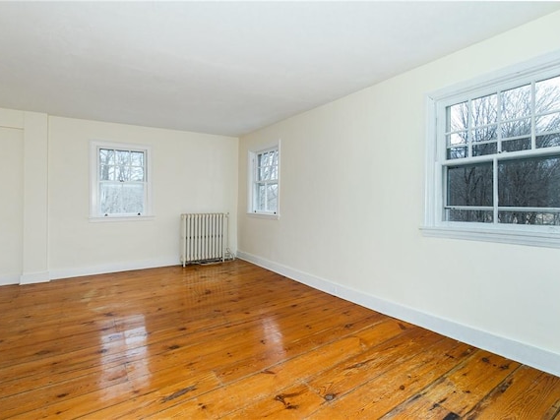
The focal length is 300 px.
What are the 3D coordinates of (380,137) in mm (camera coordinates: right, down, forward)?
(1067, -774, 3142)

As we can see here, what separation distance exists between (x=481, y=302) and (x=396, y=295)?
0.79 meters

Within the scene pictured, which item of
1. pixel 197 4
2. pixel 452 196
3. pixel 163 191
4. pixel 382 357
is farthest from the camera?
pixel 163 191

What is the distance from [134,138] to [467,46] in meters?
4.77

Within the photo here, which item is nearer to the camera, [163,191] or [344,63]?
[344,63]

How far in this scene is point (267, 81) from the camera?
3120 millimetres

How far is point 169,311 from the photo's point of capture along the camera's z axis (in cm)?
322

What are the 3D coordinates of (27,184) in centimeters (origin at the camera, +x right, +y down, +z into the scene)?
(-354, -36, 424)

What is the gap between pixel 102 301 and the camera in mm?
3534

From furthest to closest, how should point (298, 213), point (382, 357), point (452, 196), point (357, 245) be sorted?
point (298, 213) → point (357, 245) → point (452, 196) → point (382, 357)

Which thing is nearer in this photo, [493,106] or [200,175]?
[493,106]

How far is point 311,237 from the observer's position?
4.14 meters

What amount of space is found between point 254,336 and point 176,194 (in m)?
3.56

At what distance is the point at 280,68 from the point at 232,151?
3.34m

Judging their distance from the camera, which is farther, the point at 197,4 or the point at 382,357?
the point at 382,357

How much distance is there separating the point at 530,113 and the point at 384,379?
217cm

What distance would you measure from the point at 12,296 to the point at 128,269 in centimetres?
152

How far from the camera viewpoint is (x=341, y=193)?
3639mm

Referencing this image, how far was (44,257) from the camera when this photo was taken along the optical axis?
4377mm

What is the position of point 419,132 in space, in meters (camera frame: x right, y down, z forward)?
(1.31, -0.73, 2.78)

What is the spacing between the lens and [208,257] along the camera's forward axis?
18.1 ft

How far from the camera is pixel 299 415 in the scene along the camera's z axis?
1.64 meters

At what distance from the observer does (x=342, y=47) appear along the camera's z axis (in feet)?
7.92
